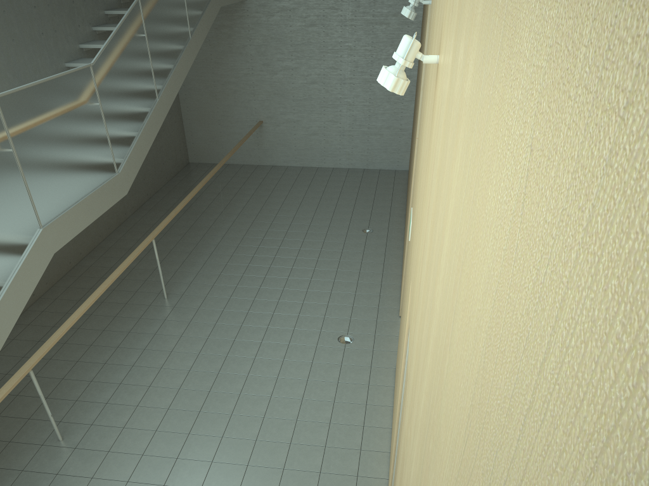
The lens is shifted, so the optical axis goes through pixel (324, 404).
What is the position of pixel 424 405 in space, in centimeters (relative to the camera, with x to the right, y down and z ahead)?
(23, 0, 122)

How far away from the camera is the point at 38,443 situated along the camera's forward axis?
4967 millimetres

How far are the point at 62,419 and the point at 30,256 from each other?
156cm

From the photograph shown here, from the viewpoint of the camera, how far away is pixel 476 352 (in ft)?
1.84

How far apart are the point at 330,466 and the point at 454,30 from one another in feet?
12.3

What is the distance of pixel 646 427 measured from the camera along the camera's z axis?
0.61 ft

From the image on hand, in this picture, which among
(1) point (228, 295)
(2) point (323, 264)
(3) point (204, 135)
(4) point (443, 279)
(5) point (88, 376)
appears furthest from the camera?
(3) point (204, 135)

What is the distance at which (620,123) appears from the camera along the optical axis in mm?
231

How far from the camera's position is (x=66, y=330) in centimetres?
489

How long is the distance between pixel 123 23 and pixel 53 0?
83.2 inches

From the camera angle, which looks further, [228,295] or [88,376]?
[228,295]

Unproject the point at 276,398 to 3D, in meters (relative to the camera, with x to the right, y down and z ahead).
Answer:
(-0.49, -0.06, 5.45)

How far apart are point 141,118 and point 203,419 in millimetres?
3732

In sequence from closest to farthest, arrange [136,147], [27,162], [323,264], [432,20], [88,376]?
[432,20]
[27,162]
[88,376]
[136,147]
[323,264]

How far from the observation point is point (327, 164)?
11.3m

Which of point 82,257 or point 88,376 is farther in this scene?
point 82,257

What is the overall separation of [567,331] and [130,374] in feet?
19.4

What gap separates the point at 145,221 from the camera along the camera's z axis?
909 cm

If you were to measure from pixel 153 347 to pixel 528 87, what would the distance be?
242 inches

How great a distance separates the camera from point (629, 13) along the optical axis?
231 mm

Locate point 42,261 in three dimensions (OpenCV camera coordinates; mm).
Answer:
(-2448, -1244, 4680)

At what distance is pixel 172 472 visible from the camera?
4.68 meters
